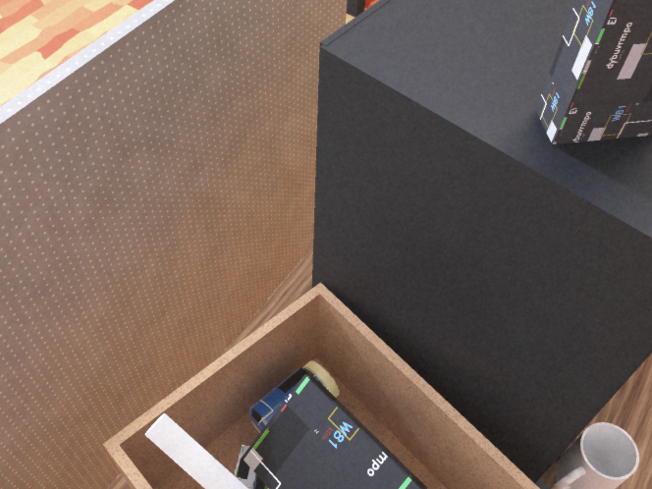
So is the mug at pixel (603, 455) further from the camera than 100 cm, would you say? Nope.
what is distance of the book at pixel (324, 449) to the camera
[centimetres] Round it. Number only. 75
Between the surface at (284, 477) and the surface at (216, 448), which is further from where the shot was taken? surface at (216, 448)
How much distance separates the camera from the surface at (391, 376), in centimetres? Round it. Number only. 80
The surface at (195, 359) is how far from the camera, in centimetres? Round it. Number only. 147
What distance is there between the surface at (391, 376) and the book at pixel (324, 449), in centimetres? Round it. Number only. 12
